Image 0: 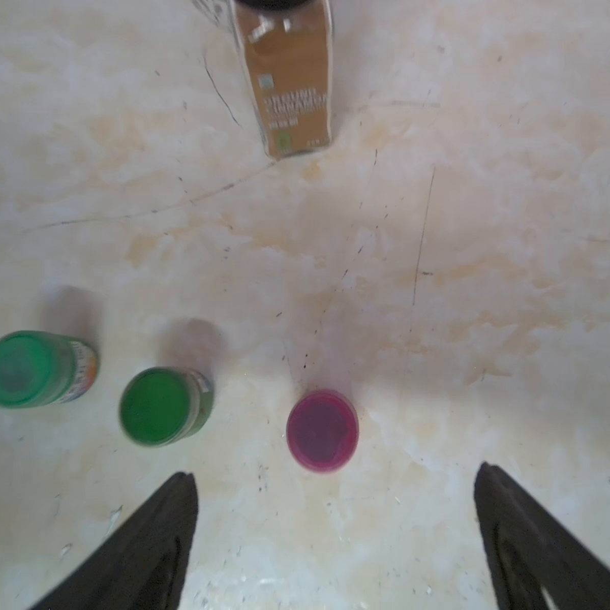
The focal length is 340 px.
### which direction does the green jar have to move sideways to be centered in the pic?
right

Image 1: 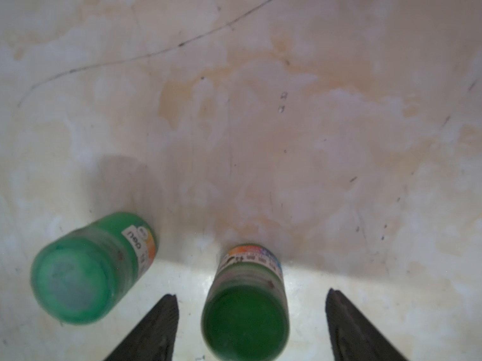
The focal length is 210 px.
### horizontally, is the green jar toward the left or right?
left

